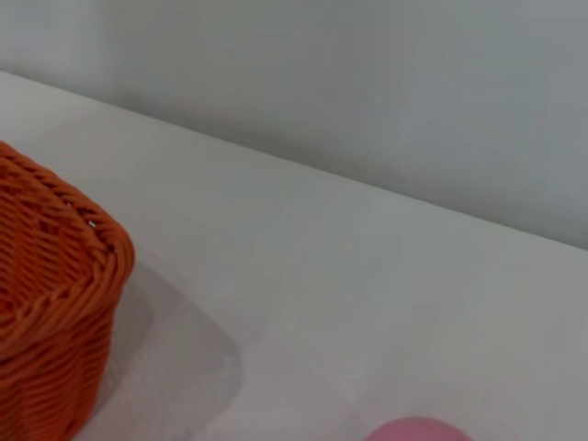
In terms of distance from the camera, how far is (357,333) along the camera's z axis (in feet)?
1.125

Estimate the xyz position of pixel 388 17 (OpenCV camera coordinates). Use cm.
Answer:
(6.0, -13.9, 38.2)

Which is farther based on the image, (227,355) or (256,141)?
(256,141)

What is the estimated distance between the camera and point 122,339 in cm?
33.9

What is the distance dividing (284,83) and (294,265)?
0.160 m

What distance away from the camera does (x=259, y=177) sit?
0.469 metres

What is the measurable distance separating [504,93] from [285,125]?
185 millimetres

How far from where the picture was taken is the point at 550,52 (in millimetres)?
344

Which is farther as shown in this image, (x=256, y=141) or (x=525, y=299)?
(x=256, y=141)

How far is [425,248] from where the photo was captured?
1.324 feet

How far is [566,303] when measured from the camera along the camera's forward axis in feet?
1.188

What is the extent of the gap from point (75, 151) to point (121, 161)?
4.8 cm

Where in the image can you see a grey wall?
[367, 92]

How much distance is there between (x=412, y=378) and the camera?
1.047ft

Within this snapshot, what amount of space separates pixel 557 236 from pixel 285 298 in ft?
0.713

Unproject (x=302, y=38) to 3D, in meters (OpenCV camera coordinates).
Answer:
(0.002, -0.139, 0.424)

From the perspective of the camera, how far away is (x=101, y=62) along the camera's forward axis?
533 mm
